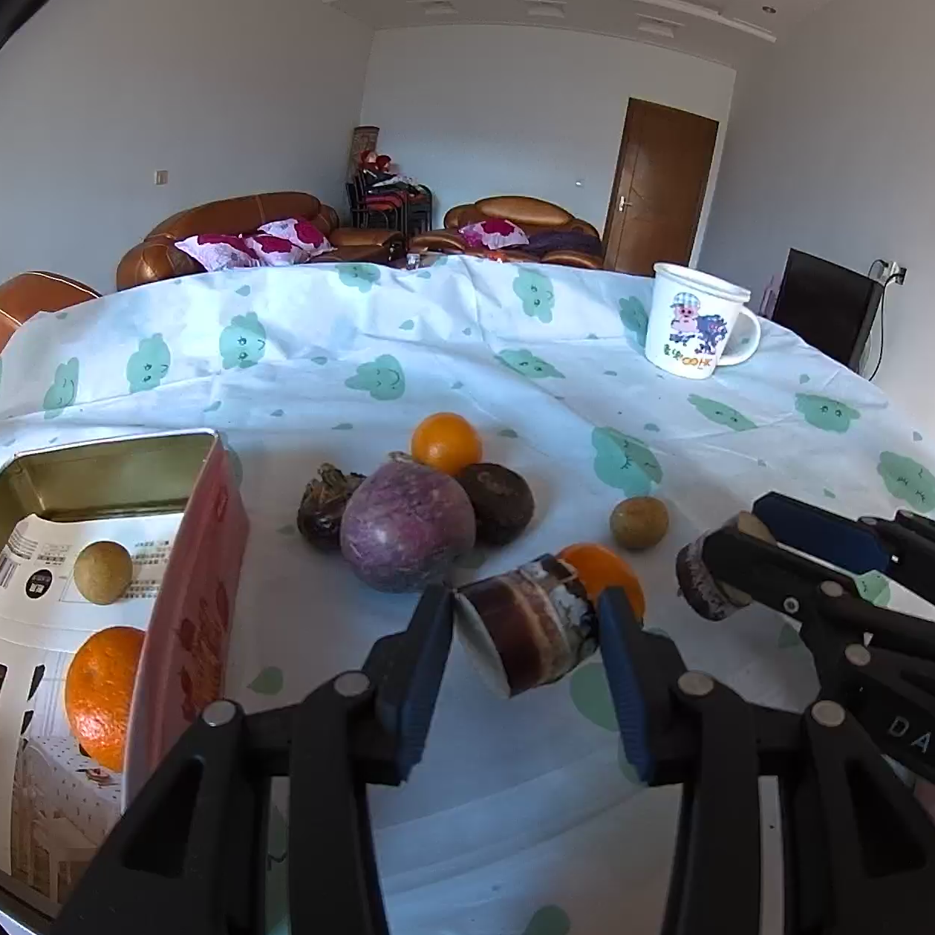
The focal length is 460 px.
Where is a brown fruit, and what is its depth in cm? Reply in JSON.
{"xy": [638, 520], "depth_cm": 20.0}
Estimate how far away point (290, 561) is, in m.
0.172
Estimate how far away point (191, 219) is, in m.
1.767
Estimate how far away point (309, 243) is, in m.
2.431
